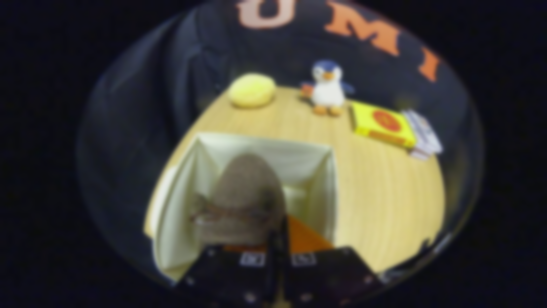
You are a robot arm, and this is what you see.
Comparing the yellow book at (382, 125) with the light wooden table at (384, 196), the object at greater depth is the yellow book.
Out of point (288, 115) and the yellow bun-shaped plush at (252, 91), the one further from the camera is point (288, 115).
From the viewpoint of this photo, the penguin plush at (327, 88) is 39.4 cm away.
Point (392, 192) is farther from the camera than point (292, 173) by 5.8 cm.
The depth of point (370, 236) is 23.4 cm.
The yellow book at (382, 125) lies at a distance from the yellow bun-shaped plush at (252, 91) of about 46.2 cm.
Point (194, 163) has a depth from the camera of 19.9 cm.
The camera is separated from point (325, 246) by 8.2 cm.
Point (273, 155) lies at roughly 20.2 cm from the camera.
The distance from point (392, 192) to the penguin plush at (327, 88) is 43.2 cm.
